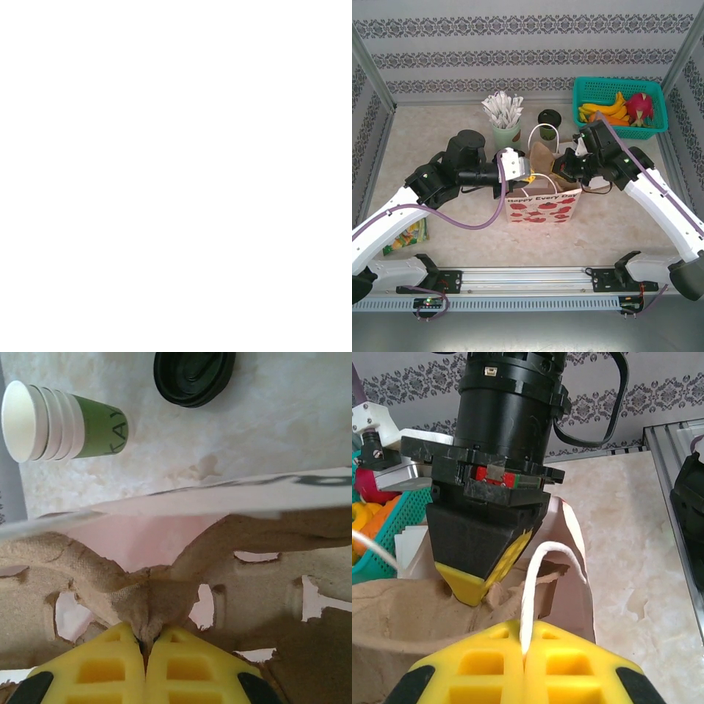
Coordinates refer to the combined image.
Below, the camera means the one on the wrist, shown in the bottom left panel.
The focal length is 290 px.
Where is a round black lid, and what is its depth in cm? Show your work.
Location: (195, 378)
Endpoints: (154, 379), (229, 379)
Size in the image = 229 - 154 = 75 px
Physical size ≈ 8.3 cm
Distance = focal length · physical size / size in the image = 290 · 8.3 / 75 = 32.1 cm
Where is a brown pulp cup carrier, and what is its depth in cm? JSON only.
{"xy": [152, 601], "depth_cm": 9.2}
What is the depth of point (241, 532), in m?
0.086
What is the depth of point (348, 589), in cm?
10.9
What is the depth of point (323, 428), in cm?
25.7
